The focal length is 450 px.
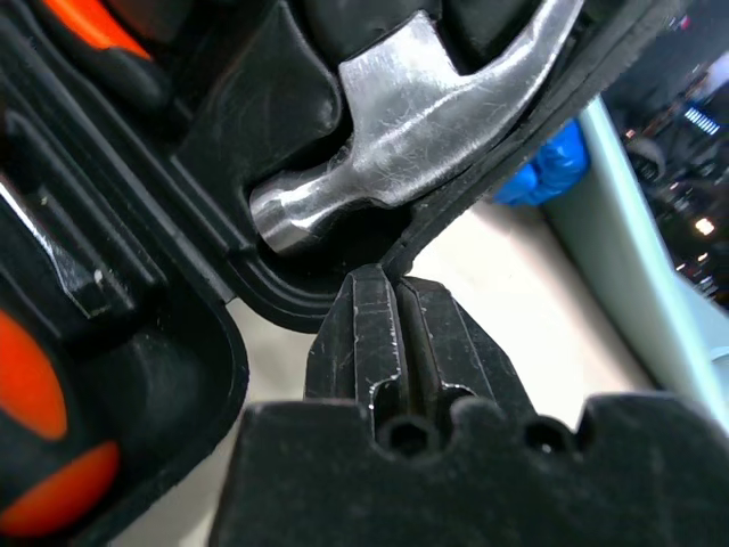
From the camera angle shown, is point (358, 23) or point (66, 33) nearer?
point (358, 23)

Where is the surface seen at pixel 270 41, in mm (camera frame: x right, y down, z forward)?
(-24, -60, 118)

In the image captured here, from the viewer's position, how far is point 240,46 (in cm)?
12.4

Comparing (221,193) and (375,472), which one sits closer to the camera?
(375,472)

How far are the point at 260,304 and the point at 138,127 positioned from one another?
6.7 centimetres

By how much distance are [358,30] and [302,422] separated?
89 mm

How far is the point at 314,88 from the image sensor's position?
0.12 meters

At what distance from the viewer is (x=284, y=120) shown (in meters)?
0.12

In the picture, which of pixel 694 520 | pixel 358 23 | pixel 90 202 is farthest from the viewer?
pixel 90 202

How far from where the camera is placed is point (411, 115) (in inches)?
4.17

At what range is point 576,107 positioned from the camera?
9.8 centimetres

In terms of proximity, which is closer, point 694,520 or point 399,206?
point 694,520

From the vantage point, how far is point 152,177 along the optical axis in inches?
5.39

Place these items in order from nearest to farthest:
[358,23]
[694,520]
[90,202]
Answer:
[694,520] < [358,23] < [90,202]

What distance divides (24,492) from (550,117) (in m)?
0.14

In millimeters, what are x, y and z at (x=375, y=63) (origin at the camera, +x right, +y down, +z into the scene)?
(3, -48, 105)

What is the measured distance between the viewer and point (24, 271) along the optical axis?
0.11 meters

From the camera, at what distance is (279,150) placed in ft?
0.41

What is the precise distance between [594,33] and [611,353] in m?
0.32

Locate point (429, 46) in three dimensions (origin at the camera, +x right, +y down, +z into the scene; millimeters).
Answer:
(16, -50, 101)

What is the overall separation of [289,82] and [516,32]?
5.7cm

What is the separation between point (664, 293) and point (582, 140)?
11.8cm

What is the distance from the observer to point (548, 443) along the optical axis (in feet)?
0.20
